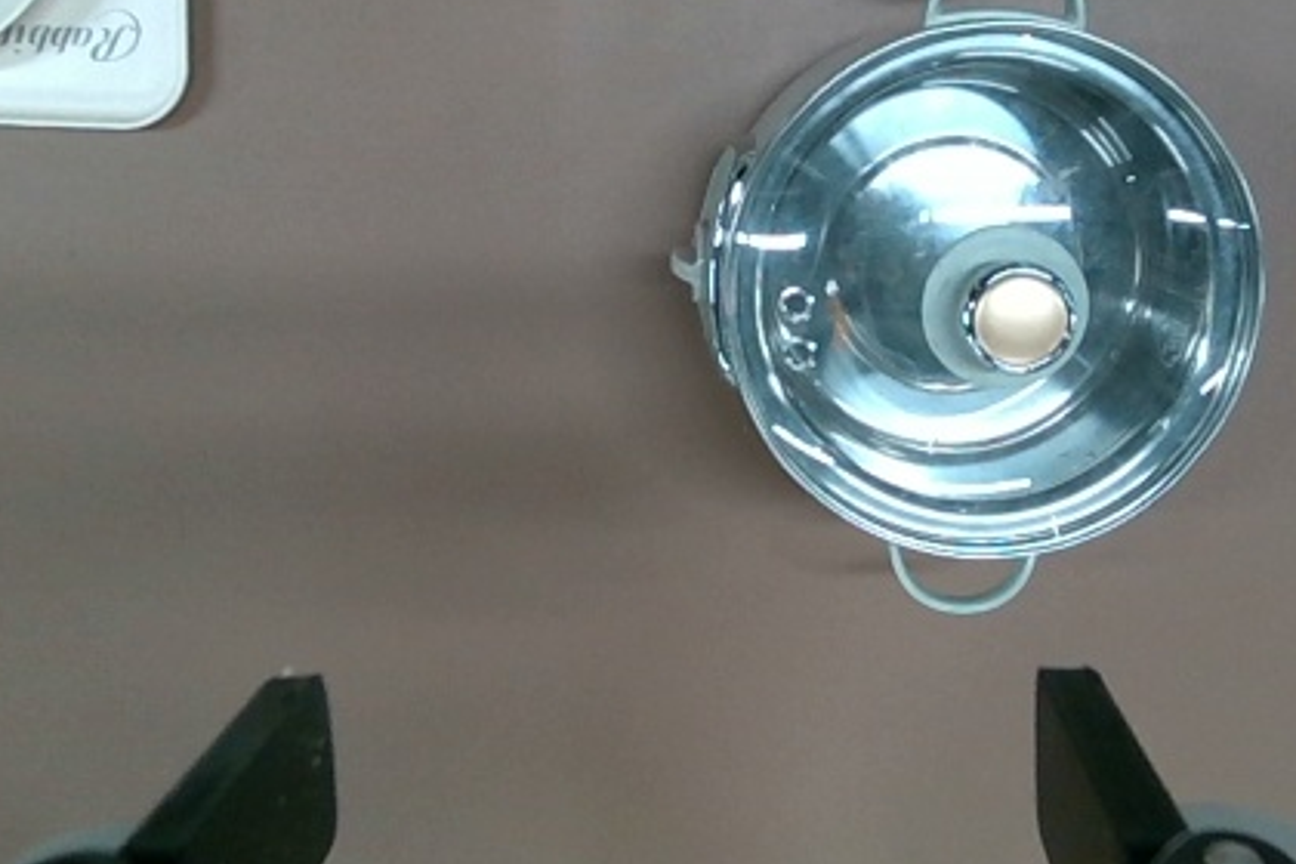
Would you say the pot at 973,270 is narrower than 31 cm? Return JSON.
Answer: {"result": true}
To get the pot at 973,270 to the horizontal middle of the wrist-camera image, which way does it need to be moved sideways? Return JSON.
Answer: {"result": "left"}
